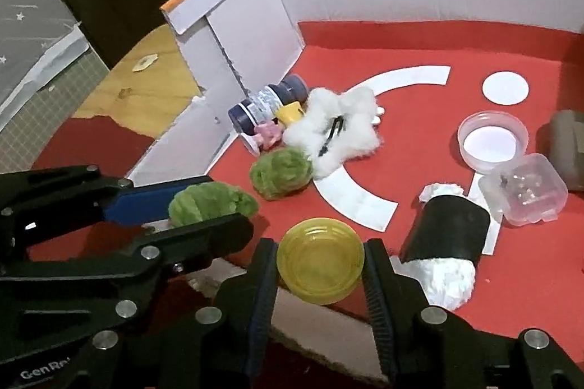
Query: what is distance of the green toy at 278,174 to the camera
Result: 18.4 centimetres
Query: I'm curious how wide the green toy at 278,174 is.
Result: 2.5 centimetres
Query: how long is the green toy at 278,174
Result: 3.6 centimetres
